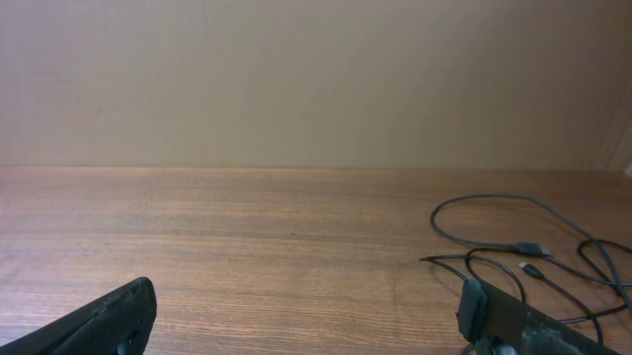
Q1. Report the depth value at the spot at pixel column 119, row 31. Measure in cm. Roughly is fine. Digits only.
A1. 55

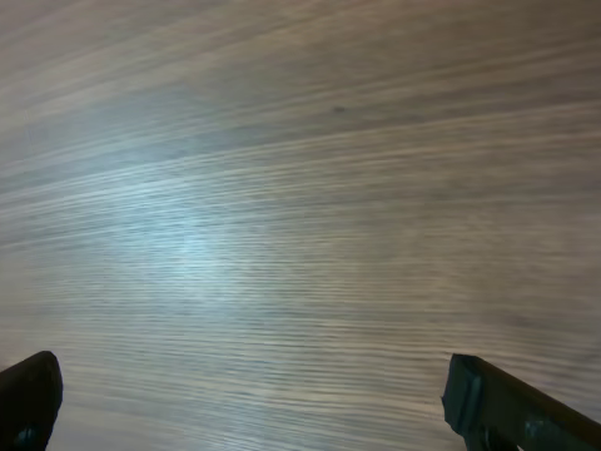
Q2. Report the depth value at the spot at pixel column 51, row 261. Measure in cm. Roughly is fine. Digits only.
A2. 29

